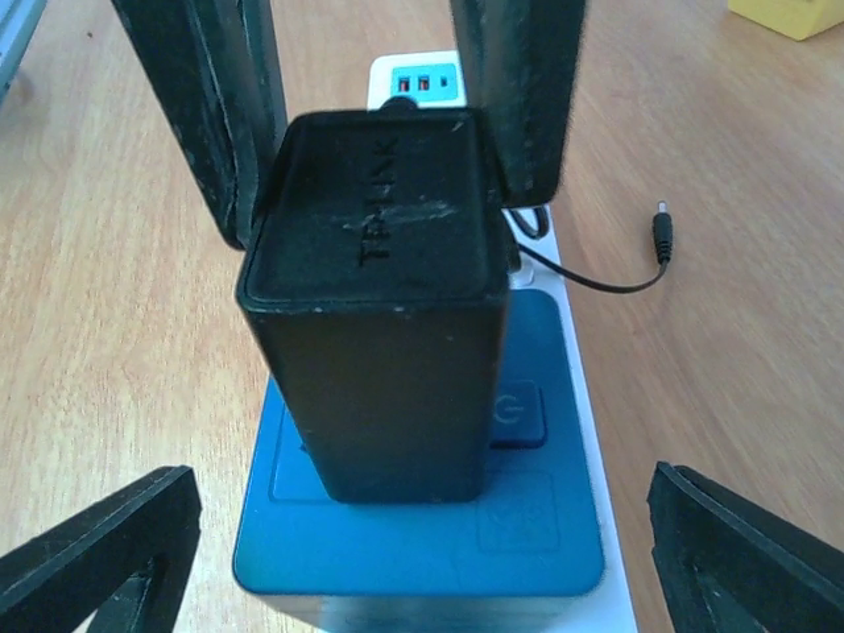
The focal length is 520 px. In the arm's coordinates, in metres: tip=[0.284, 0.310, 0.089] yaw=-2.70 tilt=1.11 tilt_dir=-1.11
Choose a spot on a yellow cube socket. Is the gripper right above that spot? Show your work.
Yellow cube socket: at (798, 25)
Where the gripper would land: (421, 496)
Error right in the picture ≈ 0.225 m
Error up in the picture ≈ 0.295 m
Picture right, in the arm's axes = (cos(yaw), sin(yaw)) = (cos(-2.70), sin(-2.70)) = (-0.904, -0.427)
Picture up, in the arm's axes = (-sin(yaw), cos(yaw)) = (0.427, -0.904)
Move = error right × picture right + error up × picture up = 0.225 × (-0.904, -0.427) + 0.295 × (0.427, -0.904) = (-0.077, -0.363) m
Goal = tip + move = (0.284, 0.310) + (-0.077, -0.363) = (0.207, -0.053) m
Distance to move = √((-0.077)² + (-0.363)²) = 0.371 m
Lined up (within 0.02 m)? 0.371 ≥ 0.02, so no
